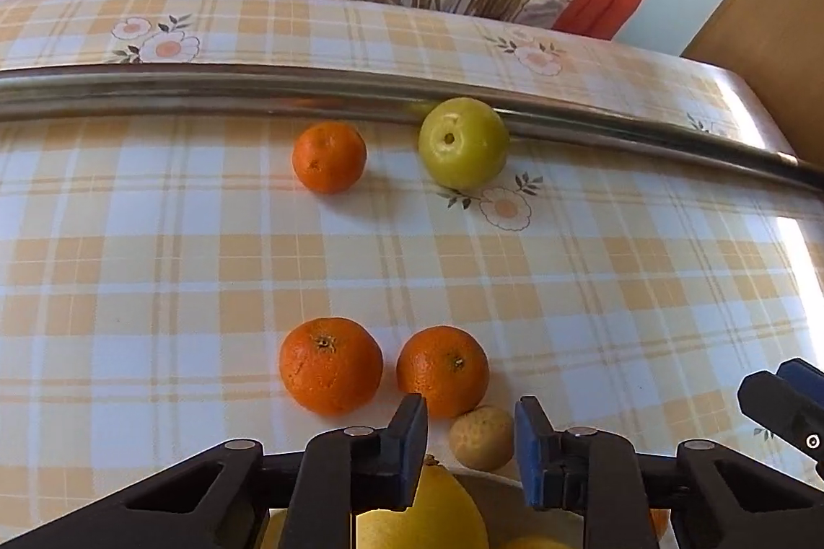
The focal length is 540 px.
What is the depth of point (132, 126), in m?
0.236
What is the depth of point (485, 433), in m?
0.203
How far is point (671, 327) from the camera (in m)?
0.297
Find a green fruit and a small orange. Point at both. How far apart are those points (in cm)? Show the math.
Green fruit: pixel (464, 142), depth ≈ 26.1 cm
Small orange: pixel (329, 157), depth ≈ 23.9 cm
Offset across the image ≈ 6.3 cm
Depth offset = 26.1 − 23.9 = 2.2 cm
Straight-line distance = √(offset across the image² + depth offset²) = √(6.3² + 2.2²) = 6.7 cm
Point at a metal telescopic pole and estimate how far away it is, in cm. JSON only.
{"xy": [332, 95], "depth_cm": 26.6}
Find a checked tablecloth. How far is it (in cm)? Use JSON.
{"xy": [116, 261], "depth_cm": 20.2}
